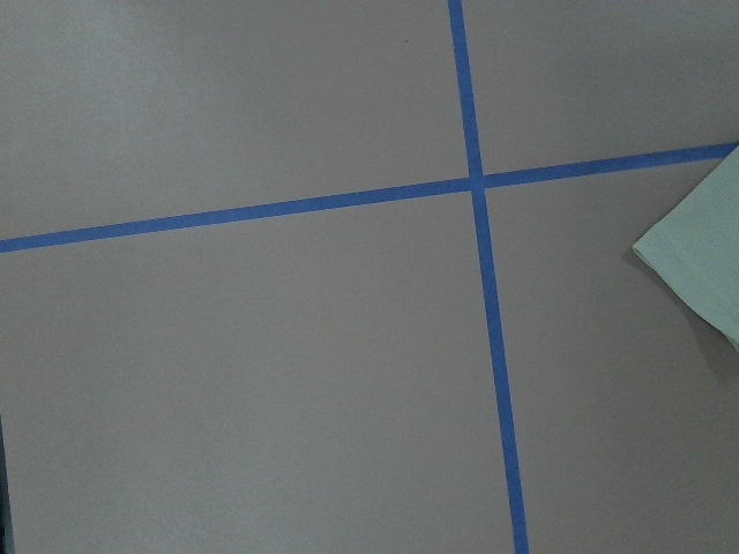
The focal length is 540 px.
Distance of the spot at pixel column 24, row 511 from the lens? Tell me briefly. That's 429 mm.
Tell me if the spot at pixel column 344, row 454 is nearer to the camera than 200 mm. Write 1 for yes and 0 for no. 0
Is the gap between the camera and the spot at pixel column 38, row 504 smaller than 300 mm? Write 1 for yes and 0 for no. 0
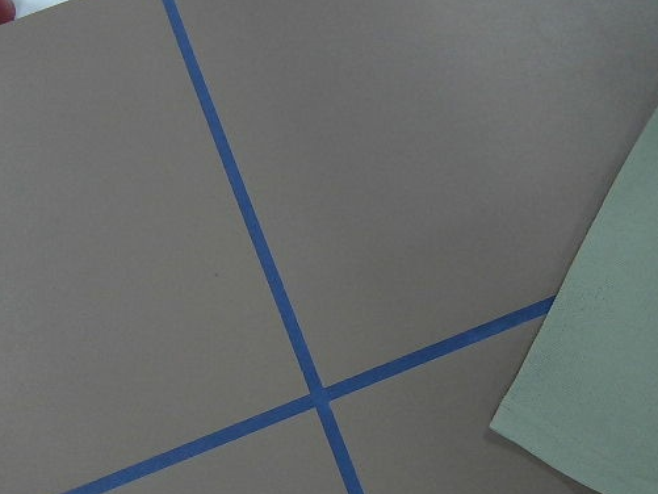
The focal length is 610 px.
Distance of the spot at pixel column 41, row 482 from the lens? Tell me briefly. That's 420 mm.
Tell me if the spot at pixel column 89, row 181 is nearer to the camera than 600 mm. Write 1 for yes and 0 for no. 1
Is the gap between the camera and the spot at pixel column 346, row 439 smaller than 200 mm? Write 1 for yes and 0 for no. 0
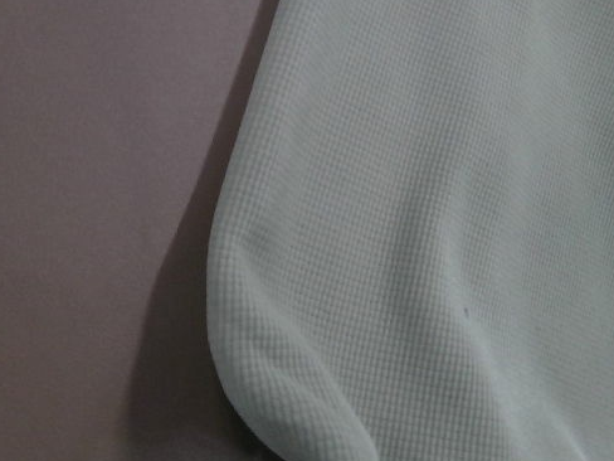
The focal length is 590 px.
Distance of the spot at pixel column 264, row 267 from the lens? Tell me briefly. That's 176 mm.
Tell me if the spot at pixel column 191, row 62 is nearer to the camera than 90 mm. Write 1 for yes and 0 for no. 0
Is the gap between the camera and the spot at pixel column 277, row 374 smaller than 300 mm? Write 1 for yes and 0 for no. 1
